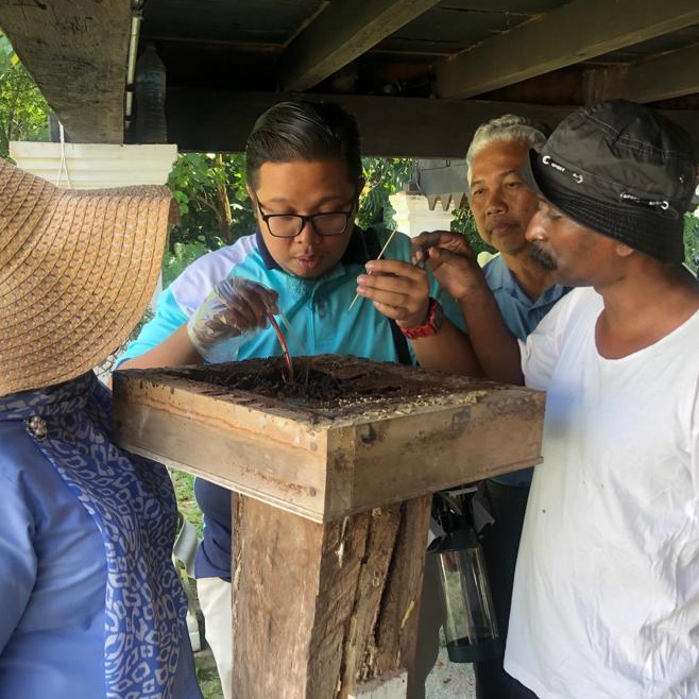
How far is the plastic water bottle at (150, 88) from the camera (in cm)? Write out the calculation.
Edge pixels: (150, 43), (150, 143)
True size ≈ 37.0 cm
Apparent size = 143 - 43 = 100 px
Focal length ≈ 810 px
Depth = focal length · true size / apparent size = 810 · 37.0 / 100 = 299.7 cm
